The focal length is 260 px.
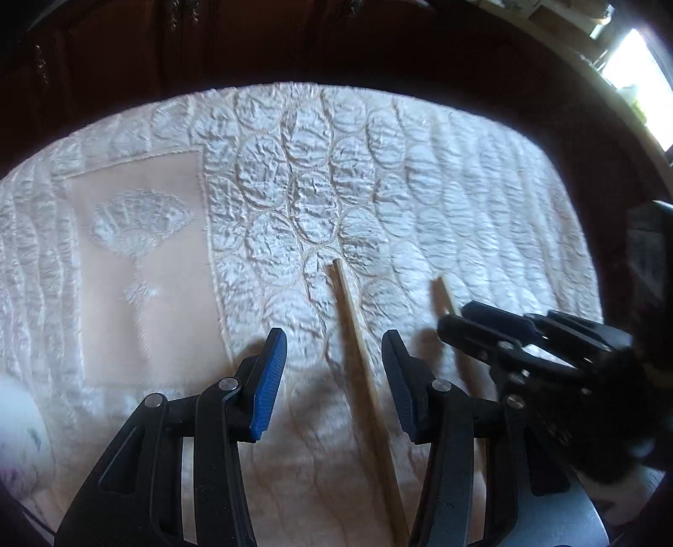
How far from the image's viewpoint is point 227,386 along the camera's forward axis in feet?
0.24

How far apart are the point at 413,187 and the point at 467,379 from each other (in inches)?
5.44

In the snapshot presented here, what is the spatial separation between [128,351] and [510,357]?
0.20 meters

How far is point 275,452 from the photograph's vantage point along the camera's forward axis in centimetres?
10.8

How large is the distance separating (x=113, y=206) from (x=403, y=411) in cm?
18.3

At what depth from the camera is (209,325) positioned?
0.12 metres

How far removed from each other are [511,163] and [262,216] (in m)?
0.25

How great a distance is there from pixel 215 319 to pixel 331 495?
116 millimetres

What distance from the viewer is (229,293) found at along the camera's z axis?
0.13 meters

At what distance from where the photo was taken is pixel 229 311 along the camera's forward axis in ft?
0.43

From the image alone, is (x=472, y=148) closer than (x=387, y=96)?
No

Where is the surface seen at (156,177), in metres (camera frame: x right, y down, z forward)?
(-0.103, -0.058, 0.118)

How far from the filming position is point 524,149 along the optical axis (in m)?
0.22

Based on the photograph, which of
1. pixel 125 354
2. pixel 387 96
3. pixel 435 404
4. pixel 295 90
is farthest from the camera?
pixel 387 96

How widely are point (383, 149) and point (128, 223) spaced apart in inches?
6.78

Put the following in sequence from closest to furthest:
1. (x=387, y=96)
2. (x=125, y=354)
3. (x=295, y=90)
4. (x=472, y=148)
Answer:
(x=125, y=354) < (x=295, y=90) < (x=387, y=96) < (x=472, y=148)

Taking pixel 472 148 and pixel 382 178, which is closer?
pixel 382 178

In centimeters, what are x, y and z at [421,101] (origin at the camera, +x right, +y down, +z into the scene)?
(7.4, -14.6, 17.2)

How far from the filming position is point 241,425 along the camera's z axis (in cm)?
6.2

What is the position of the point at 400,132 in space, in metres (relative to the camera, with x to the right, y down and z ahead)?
(0.049, -0.103, 0.163)

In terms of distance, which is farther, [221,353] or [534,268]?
[534,268]

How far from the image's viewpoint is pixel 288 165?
144 millimetres

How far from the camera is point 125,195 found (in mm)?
114
